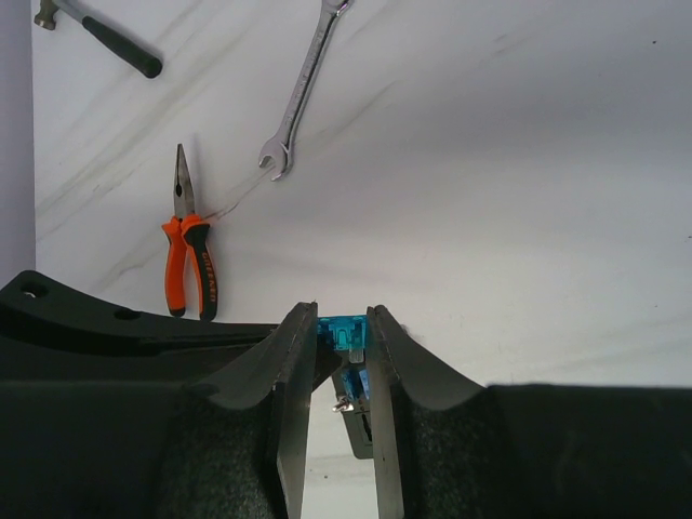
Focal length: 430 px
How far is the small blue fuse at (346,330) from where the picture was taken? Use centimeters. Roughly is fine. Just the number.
15
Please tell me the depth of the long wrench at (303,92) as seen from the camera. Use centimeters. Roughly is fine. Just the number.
32
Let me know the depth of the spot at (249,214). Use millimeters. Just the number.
366
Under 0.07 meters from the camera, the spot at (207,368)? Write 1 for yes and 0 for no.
0
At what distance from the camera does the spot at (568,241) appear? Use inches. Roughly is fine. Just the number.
9
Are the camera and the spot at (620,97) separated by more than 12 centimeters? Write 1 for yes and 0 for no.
1
